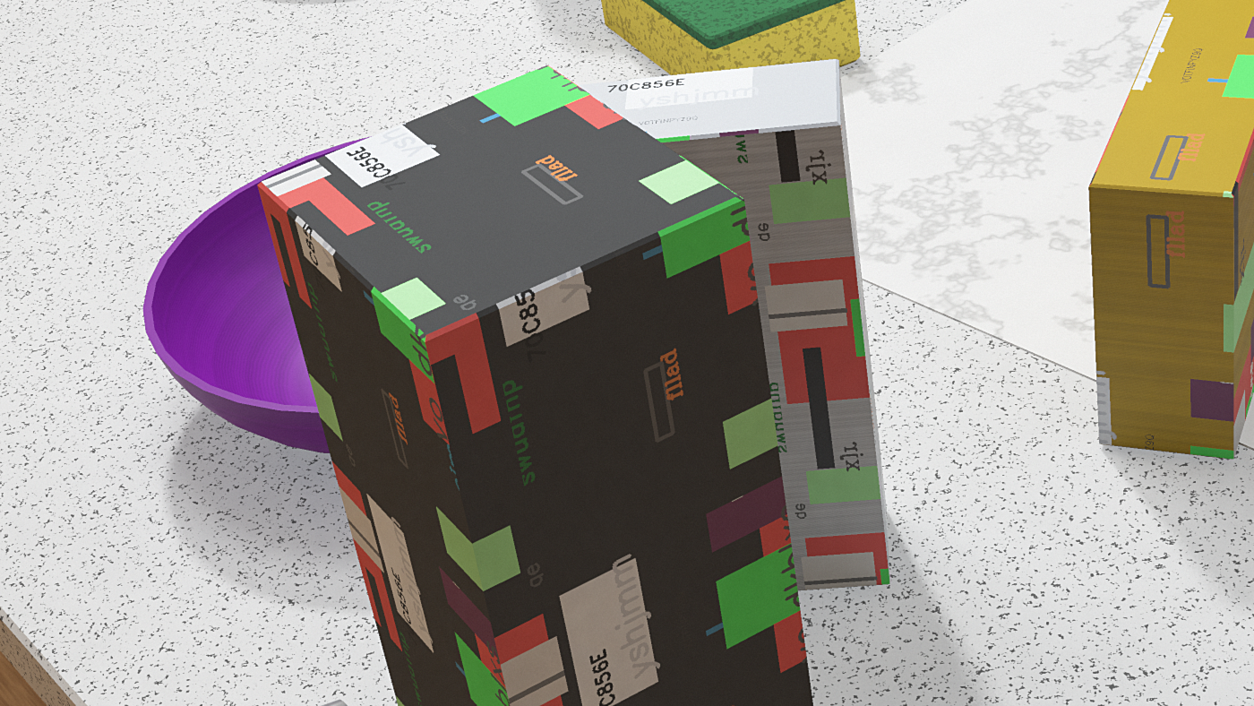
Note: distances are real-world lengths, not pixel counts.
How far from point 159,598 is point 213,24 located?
410 millimetres

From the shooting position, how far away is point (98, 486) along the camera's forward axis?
795mm

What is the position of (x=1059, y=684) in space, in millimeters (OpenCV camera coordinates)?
(118, 91, 652)

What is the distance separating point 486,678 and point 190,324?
13.89 inches

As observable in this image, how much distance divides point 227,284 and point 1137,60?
0.36 meters

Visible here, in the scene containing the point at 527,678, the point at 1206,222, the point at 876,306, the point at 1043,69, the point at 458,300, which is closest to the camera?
the point at 458,300

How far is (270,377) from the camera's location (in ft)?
2.69

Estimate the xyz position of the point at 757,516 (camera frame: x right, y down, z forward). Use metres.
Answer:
(0.027, 0.034, 0.499)

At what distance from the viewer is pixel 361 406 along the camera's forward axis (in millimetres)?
492

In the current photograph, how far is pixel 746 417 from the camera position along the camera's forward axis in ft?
1.59

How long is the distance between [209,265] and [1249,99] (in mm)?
359

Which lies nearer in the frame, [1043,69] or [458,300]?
[458,300]

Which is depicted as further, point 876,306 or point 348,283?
point 876,306

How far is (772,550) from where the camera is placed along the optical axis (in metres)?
0.51

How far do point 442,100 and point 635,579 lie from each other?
527 mm

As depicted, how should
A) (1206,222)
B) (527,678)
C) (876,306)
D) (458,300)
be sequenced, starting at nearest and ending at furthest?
(458,300) → (527,678) → (1206,222) → (876,306)

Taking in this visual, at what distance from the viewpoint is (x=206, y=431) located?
0.81 metres

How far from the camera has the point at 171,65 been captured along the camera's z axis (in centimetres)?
105.2

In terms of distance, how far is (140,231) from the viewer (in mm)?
934

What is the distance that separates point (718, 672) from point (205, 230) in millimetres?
381

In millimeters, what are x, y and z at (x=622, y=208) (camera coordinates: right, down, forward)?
(-1, -28, 462)

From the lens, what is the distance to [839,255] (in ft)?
2.07

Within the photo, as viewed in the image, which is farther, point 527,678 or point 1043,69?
point 1043,69
